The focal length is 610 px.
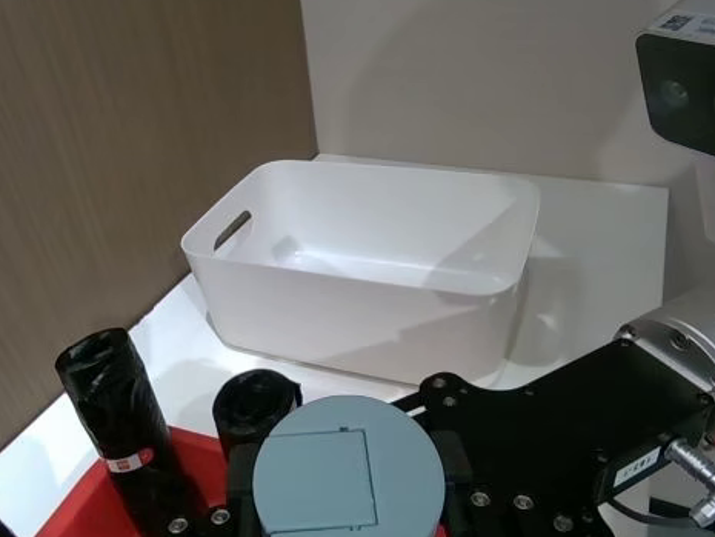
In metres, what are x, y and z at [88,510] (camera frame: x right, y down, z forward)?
(-0.174, 0.156, 0.381)

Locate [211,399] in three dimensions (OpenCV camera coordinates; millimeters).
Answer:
(-133, 119, 544)

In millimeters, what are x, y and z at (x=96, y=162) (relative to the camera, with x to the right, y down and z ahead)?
(-241, -98, 545)

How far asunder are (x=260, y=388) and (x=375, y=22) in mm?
626

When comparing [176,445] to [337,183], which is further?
[337,183]

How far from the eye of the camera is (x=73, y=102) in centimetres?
51.0

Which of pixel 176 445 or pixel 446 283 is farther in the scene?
pixel 446 283

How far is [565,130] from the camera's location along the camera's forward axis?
0.789m

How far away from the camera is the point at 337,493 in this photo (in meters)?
0.165

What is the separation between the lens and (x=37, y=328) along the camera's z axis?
517 millimetres

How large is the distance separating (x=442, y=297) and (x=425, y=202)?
20.3 cm

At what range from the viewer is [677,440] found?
0.220 m

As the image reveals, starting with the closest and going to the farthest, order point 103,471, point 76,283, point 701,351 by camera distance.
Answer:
1. point 701,351
2. point 103,471
3. point 76,283

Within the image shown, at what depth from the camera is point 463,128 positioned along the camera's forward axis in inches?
33.10

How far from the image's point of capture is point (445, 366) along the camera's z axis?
19.40 inches

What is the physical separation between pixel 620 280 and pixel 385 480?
20.81 inches

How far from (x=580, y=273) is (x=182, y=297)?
1.404 feet

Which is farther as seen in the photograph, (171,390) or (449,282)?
(449,282)

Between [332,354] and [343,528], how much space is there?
37.3 cm

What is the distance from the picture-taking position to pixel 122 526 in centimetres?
41.3

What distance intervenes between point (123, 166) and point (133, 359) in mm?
282

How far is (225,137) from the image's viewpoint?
0.721m

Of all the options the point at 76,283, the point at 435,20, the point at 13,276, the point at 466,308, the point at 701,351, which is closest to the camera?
the point at 701,351
